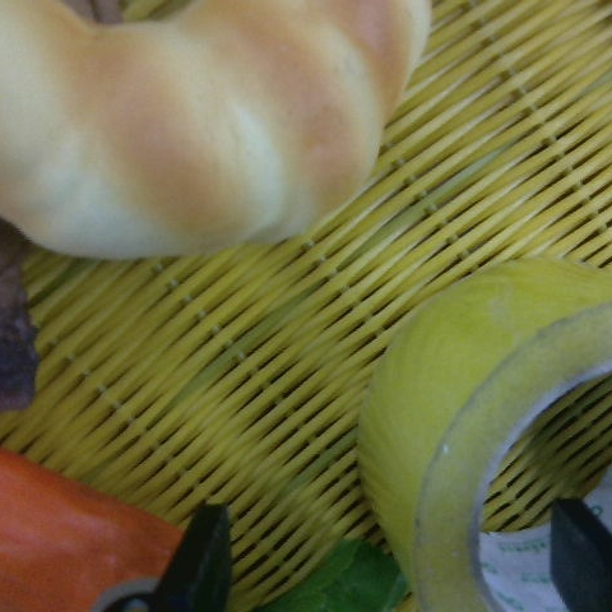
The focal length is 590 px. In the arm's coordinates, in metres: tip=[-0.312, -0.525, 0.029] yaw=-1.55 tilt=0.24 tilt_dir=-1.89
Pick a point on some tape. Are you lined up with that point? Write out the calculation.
Tape: at (528, 330)
Where the gripper would land: (386, 519)
Error right in the image ≈ 0.029 m
Error up in the image ≈ 0.054 m
Image right, in the arm's axes = (cos(yaw), sin(yaw)) = (cos(-1.55), sin(-1.55)) = (0.021, -1.000)
Image up, in the arm's axes = (-sin(yaw), cos(yaw)) = (1.000, 0.021)
Move = error right × image right + error up × image up = 0.029 × (0.021, -1.000) + 0.054 × (1.000, 0.021) = (0.055, -0.028) m
Goal = tip + move = (-0.312, -0.525) + (0.055, -0.028) = (-0.257, -0.553) m
Distance to move = √(0.055² + (-0.028)²) = 0.062 m
Lined up (within 0.02 m)? 0.062 ≥ 0.02, so no
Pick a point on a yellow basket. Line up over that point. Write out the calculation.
Yellow basket: at (203, 379)
Where the gripper would land: (386, 519)
Error right in the image ≈ -0.046 m
Error up in the image ≈ 0.035 m
Image right, in the arm's axes = (cos(yaw), sin(yaw)) = (cos(-1.55), sin(-1.55)) = (0.021, -1.000)
Image up, in the arm's axes = (-sin(yaw), cos(yaw)) = (1.000, 0.021)
Move = error right × image right + error up × image up = -0.046 × (0.021, -1.000) + 0.035 × (1.000, 0.021) = (0.034, 0.047) m
Goal = tip + move = (-0.312, -0.525) + (0.034, 0.047) = (-0.278, -0.478) m
Distance to move = √(0.034² + 0.047²) = 0.058 m
Lined up before moving (within 0.02 m)? 0.058 ≥ 0.02, so no
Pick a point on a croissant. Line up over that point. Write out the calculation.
Croissant: at (203, 130)
Where the gripper would land: (386, 519)
Error right in the image ≈ -0.042 m
Error up in the image ≈ 0.098 m
Image right, in the arm's axes = (cos(yaw), sin(yaw)) = (cos(-1.55), sin(-1.55)) = (0.021, -1.000)
Image up, in the arm's axes = (-sin(yaw), cos(yaw)) = (1.000, 0.021)
Move = error right × image right + error up × image up = -0.042 × (0.021, -1.000) + 0.098 × (1.000, 0.021) = (0.097, 0.044) m
Goal = tip + move = (-0.312, -0.525) + (0.097, 0.044) = (-0.215, -0.481) m
Distance to move = √(0.097² + 0.044²) = 0.107 m
Lined up before moving (within 0.02 m)? 0.107 ≥ 0.02, so no
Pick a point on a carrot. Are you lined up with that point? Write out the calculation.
Carrot: at (27, 541)
Where the gripper would land: (386, 519)
Error right in the image ≈ -0.087 m
Error up in the image ≈ 0.011 m, ignoring height (the point only appears below the landing spot because of the viewpoint)
Image right, in the arm's axes = (cos(yaw), sin(yaw)) = (cos(-1.55), sin(-1.55)) = (0.021, -1.000)
Image up, in the arm's axes = (-sin(yaw), cos(yaw)) = (1.000, 0.021)
Move = error right × image right + error up × image up = -0.087 × (0.021, -1.000) + 0.011 × (1.000, 0.021) = (0.009, 0.087) m
Goal = tip + move = (-0.312, -0.525) + (0.009, 0.087) = (-0.303, -0.438) m
Distance to move = √(0.009² + 0.087²) = 0.087 m
Lined up (within 0.02 m)? 0.087 ≥ 0.02, so no
